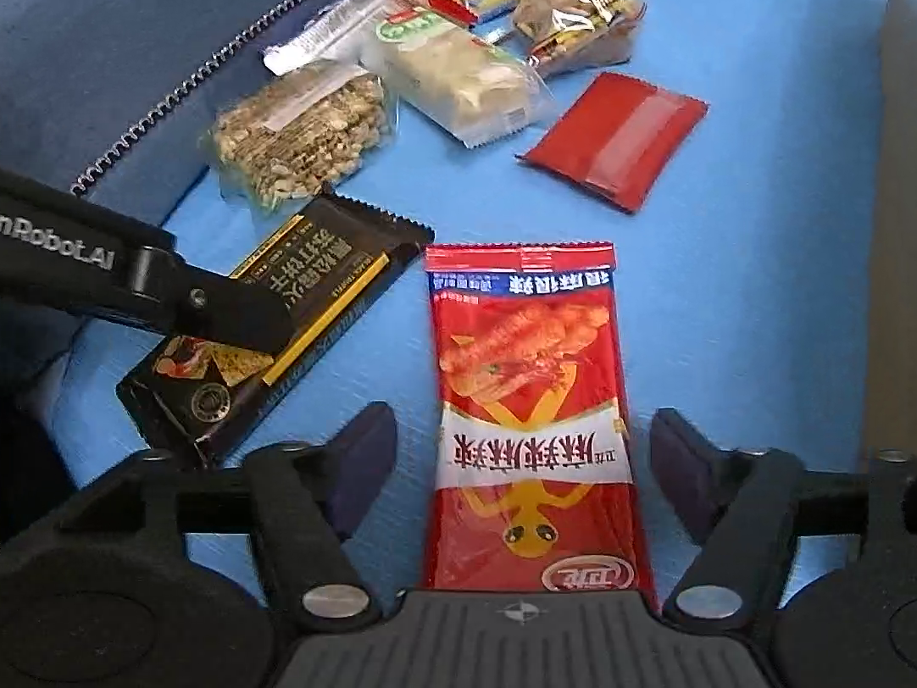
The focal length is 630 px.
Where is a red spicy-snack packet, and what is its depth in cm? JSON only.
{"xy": [533, 422], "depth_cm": 17.9}
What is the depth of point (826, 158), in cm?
26.4
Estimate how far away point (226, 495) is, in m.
0.081
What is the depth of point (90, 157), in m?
0.225
